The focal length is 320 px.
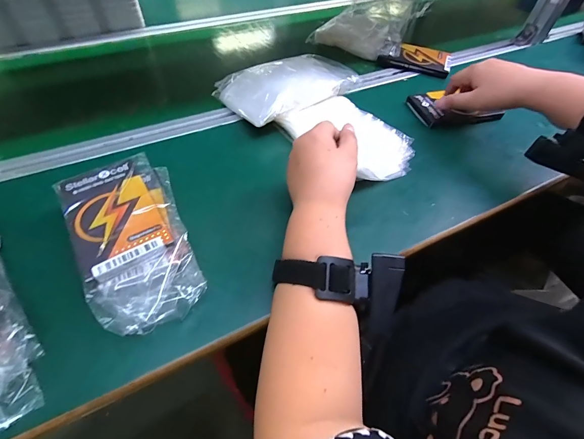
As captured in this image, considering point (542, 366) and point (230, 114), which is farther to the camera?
point (230, 114)

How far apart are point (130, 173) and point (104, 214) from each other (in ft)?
0.19

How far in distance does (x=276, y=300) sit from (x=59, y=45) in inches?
27.66

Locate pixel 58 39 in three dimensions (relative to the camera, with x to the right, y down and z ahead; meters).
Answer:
(-0.462, -0.355, 0.623)

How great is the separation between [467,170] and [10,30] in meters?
0.83

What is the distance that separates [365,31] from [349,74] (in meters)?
0.22

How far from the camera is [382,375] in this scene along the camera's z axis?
1.088 ft

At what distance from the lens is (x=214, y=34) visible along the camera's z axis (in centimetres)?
69.9

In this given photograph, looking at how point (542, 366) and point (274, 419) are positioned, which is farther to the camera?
point (274, 419)

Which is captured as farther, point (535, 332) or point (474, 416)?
point (535, 332)

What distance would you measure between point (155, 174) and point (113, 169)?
42 mm

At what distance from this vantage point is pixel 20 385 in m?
0.24

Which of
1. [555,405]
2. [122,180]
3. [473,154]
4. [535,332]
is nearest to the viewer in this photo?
[555,405]

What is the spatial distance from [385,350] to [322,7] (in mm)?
794

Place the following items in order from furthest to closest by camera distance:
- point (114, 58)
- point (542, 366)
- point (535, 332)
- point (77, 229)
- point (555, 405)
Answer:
1. point (114, 58)
2. point (77, 229)
3. point (535, 332)
4. point (542, 366)
5. point (555, 405)

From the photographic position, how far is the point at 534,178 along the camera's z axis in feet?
1.39

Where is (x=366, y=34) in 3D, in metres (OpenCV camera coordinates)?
(0.151, -0.375, 0.637)

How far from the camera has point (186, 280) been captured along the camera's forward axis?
0.30 meters

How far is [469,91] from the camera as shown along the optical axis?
1.403ft

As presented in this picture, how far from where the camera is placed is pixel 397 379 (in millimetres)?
320

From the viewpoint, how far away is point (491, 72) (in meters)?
0.41

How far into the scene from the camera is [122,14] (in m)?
0.64

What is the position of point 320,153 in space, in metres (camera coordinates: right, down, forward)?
(0.027, -0.064, 0.307)
